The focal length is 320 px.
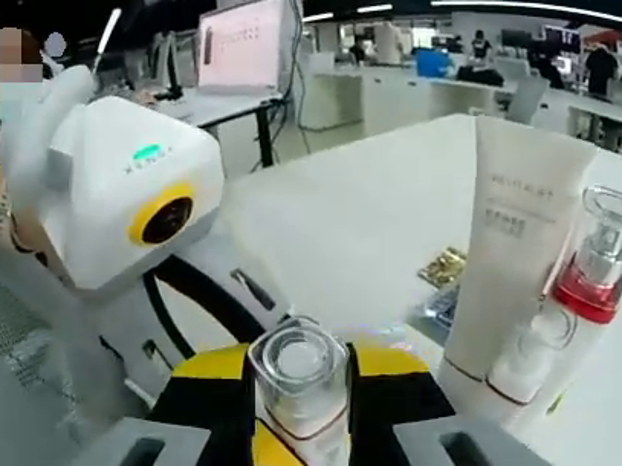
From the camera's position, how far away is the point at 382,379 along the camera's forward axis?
0.281 ft

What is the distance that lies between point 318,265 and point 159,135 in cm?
28.2

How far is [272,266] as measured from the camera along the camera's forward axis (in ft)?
1.19

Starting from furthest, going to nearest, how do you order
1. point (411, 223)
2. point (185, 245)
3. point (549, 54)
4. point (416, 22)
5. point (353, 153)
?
point (416, 22) > point (549, 54) > point (353, 153) > point (411, 223) > point (185, 245)

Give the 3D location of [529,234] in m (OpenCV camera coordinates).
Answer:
(0.103, 0.003, 0.127)

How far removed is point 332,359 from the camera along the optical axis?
10.4 centimetres

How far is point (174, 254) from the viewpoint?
14.4 cm

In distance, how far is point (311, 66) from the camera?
3.46m

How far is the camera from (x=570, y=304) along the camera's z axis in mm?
107

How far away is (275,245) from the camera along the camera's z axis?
0.40m

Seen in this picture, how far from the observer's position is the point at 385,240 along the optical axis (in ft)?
1.28

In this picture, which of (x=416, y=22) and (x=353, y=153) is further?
(x=416, y=22)

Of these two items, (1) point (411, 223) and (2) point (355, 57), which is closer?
(1) point (411, 223)

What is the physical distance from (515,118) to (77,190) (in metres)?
2.19

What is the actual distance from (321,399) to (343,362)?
0.02m

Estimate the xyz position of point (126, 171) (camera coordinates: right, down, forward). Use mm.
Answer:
(-55, -17, 83)

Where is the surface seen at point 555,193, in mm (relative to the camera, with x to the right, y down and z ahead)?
(108, -14, 112)

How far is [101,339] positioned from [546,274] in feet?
0.67

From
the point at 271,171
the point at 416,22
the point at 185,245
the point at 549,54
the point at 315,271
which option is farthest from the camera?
the point at 416,22

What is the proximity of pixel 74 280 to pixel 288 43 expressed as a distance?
2.210ft

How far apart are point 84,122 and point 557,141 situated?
18.3cm

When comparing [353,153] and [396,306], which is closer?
[396,306]

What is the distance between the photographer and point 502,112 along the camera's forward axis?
219.0 centimetres
